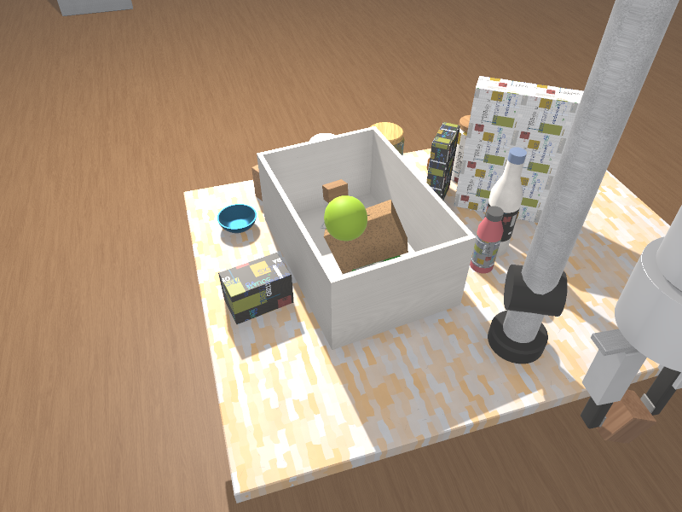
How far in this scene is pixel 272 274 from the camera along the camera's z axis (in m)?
0.968

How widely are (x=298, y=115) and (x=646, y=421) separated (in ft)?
8.176

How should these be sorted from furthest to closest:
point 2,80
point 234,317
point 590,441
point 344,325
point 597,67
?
1. point 2,80
2. point 590,441
3. point 234,317
4. point 344,325
5. point 597,67

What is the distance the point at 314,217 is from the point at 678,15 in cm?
381.1

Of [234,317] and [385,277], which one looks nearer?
[385,277]

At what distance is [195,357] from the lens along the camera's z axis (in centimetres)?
169.7

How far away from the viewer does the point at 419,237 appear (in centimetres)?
107.6

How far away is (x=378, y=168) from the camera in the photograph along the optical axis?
46.17 inches

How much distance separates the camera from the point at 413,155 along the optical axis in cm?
137.1

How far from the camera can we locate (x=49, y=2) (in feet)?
12.744

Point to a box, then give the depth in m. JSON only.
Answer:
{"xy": [257, 288], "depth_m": 0.945}

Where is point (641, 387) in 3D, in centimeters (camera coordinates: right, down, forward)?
(89.7, 39.3, 162.5)

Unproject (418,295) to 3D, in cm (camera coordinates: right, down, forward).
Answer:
(13.3, 6.9, 94.1)

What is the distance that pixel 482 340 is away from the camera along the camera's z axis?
3.141 ft

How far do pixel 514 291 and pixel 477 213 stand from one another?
0.407 m

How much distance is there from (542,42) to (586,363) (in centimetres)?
303.7

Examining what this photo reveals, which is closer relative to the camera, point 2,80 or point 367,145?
point 367,145

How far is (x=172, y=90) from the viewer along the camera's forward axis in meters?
2.942
